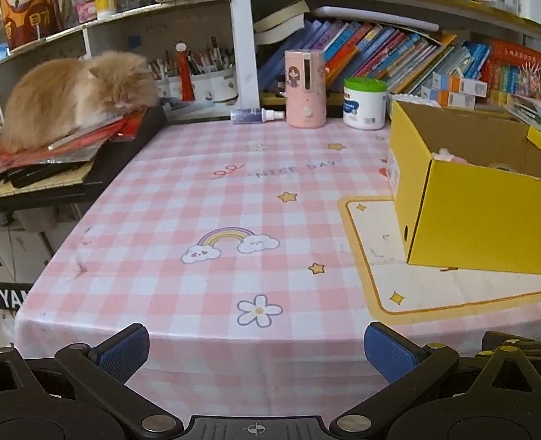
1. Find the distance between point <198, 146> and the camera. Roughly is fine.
About 64 cm.
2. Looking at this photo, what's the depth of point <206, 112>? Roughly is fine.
About 85 cm.
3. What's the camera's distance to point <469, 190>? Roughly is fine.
Roughly 27 cm.
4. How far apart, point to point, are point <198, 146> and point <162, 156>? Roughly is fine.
About 8 cm, straight-line.
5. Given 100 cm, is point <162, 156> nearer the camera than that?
yes
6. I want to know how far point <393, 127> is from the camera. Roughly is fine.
It's 44 cm away.
